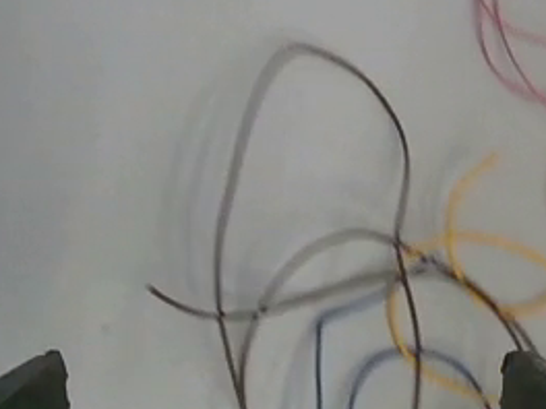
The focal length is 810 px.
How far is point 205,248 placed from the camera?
28.5 cm

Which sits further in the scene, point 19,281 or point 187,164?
point 187,164

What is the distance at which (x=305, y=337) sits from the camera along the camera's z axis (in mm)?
297

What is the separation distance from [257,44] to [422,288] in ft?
0.369

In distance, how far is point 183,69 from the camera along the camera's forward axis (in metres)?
0.287

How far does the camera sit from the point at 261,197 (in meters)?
0.294

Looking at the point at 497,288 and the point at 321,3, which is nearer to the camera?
the point at 321,3

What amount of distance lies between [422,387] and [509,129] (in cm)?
11.2

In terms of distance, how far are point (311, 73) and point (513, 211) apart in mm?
104

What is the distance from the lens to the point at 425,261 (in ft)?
1.039

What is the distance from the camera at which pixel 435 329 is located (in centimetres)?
31.7

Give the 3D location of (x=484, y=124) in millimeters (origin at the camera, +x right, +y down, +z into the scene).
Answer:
(86, -32, 330)

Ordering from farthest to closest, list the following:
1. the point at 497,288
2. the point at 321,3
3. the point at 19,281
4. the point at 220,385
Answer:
the point at 497,288 > the point at 321,3 > the point at 220,385 > the point at 19,281

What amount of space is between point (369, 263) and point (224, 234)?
0.059 meters

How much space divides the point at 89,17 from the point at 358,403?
16.9 cm

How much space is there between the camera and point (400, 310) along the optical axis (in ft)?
1.022

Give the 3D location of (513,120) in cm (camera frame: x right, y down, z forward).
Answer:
(10.0, -3.4, 33.5)

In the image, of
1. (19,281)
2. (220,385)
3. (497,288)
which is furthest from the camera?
(497,288)

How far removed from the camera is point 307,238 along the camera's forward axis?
0.982 feet

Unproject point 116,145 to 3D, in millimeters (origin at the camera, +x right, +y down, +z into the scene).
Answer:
(-53, -19, 276)

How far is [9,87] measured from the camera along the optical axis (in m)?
0.265

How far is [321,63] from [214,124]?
0.160ft
